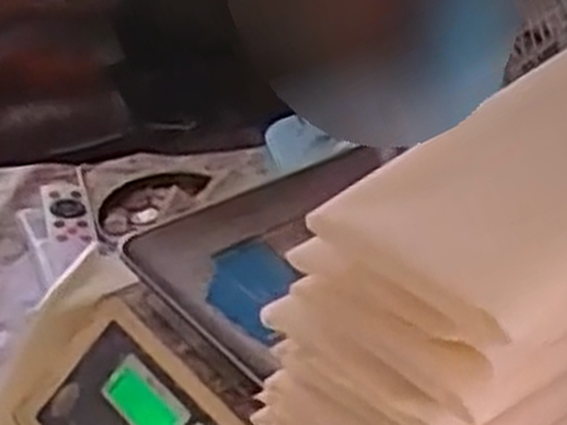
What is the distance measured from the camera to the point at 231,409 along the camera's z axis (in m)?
0.559

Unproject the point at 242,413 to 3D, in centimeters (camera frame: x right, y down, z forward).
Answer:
(-2.2, 11.1, 55.6)

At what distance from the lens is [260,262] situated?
64.4 cm

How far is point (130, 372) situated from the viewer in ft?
1.948

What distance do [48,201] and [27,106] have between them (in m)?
0.867

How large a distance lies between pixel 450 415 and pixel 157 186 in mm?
582

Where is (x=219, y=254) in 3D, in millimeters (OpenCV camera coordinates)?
(-39, 27, 635)

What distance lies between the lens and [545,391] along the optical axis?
1.396 feet

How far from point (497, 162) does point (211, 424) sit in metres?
0.224

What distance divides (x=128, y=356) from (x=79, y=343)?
1.78 inches

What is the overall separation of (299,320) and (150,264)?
193 mm

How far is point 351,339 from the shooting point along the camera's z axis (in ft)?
1.380

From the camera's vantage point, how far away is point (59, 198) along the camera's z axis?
2.948ft

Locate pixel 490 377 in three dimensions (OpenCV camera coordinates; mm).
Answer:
(78, 62, 372)

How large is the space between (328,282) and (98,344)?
9.01 inches

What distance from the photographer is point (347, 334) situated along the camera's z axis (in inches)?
16.60

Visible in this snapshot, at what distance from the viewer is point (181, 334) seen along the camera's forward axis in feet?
1.926

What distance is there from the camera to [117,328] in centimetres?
61.5
